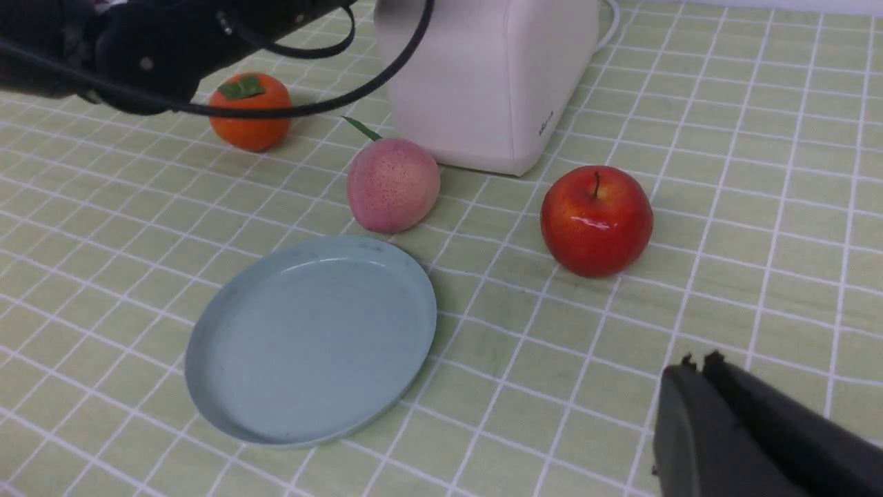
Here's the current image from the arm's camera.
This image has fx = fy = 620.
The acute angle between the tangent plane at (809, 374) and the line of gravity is 90°.
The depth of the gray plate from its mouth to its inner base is 12 millimeters.
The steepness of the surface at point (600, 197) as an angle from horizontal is 9°.
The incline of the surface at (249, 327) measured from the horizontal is 1°.
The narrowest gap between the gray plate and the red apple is 90 millimeters.
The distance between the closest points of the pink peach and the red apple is 101 millimeters.
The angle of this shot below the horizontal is 45°.
